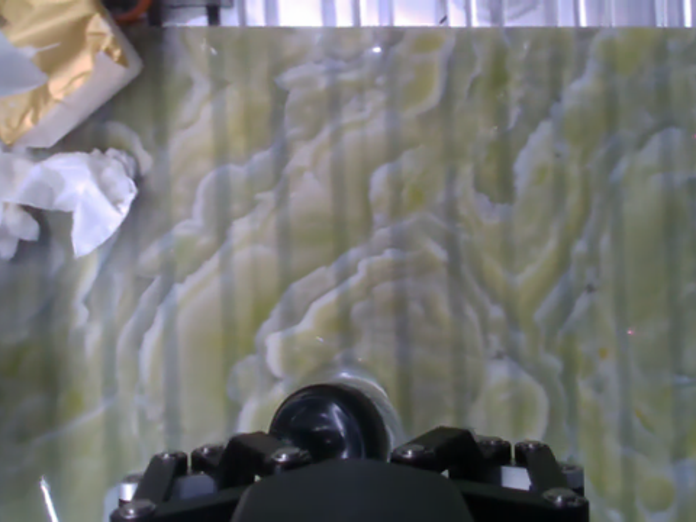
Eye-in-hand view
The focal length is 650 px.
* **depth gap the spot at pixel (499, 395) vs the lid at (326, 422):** 12.6 cm
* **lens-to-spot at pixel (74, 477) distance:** 44.4 cm
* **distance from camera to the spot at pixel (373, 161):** 45.7 cm
